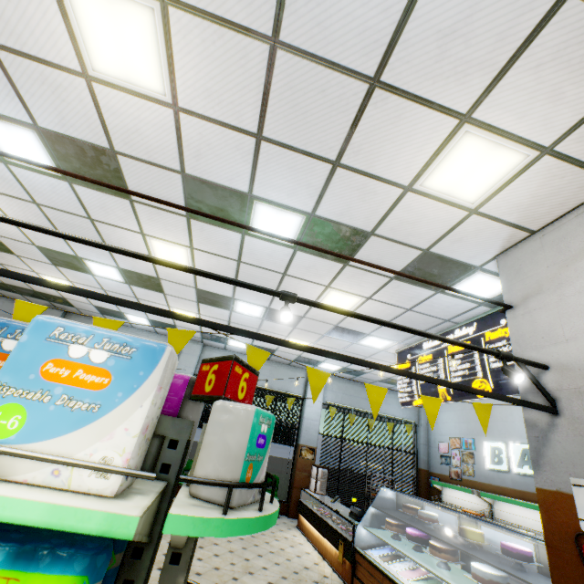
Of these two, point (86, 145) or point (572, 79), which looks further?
point (86, 145)

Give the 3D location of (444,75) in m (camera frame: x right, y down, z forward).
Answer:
(1.24, -1.76, 2.37)

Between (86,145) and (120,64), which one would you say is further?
(86,145)

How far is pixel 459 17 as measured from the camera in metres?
2.06

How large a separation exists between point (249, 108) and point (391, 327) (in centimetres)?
257

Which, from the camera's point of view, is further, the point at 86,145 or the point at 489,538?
the point at 489,538

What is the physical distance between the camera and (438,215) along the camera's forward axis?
3.67 meters

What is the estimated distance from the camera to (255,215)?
428 centimetres

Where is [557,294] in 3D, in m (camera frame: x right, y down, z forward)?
(2.89, 0.02, 3.19)

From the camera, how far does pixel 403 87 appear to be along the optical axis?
249 centimetres

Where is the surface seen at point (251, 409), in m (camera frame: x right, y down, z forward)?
(-0.17, 0.49, 1.22)

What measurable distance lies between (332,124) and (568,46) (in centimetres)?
177

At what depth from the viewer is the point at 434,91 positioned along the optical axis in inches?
97.8

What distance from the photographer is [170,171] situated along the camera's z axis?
12.5 ft

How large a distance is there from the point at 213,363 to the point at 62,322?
0.73 meters

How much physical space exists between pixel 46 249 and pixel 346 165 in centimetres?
694

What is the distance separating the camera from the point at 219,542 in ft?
21.1

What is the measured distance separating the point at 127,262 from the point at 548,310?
7.21m

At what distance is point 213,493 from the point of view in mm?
1099

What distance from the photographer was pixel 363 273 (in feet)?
16.8

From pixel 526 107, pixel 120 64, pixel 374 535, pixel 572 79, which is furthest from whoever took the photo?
pixel 374 535

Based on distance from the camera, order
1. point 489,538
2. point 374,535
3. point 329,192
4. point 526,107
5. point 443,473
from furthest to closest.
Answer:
point 443,473 > point 489,538 > point 374,535 > point 329,192 > point 526,107

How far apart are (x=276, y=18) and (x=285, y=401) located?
11.1m
